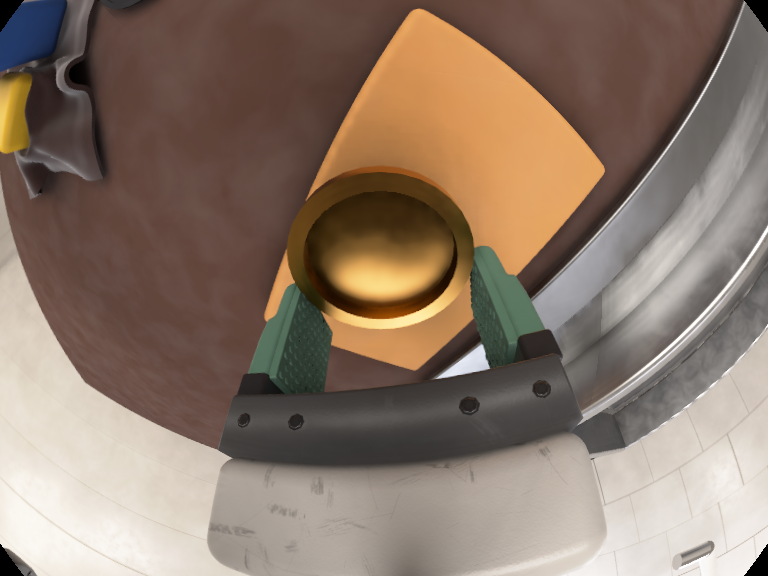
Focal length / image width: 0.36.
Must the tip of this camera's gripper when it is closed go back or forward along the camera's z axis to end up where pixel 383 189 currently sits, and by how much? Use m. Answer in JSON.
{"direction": "back", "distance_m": 0.042}

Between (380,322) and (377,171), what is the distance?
7.1 centimetres

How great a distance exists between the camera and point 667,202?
0.129m

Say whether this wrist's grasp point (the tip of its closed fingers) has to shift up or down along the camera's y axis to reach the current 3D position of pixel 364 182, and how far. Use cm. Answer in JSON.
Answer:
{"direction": "up", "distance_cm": 3.9}

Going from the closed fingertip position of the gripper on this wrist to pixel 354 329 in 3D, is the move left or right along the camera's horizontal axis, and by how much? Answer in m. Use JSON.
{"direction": "left", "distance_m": 0.026}

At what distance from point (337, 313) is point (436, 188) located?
2.82 inches

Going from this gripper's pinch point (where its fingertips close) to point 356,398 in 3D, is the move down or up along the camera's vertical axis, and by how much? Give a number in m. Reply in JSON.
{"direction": "down", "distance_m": 0.024}

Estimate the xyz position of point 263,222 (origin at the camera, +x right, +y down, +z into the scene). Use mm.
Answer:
(-77, -42, 162)

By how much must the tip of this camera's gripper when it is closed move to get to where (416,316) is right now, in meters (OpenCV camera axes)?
(0.011, 0.010, -0.002)

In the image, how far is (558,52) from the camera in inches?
3.58

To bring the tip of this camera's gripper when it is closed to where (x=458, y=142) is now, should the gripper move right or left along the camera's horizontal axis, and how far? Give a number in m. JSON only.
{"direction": "right", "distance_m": 0.031}

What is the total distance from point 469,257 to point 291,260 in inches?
2.83

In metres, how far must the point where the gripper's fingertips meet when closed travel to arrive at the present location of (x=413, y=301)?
0.011

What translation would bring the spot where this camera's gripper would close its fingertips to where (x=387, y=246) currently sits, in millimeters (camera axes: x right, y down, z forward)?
(-3, -21, -17)

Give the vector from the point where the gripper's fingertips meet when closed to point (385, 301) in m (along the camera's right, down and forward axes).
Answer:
(-0.003, 0.003, 0.003)

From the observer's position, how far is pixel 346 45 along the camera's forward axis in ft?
0.322

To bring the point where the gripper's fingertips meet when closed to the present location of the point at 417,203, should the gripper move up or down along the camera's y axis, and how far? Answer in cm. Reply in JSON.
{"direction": "up", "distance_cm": 3.6}

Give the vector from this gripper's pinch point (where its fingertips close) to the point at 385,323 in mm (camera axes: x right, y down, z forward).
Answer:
(-3, 13, 1)

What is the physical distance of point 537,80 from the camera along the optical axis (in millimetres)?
105

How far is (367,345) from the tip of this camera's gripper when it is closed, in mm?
94
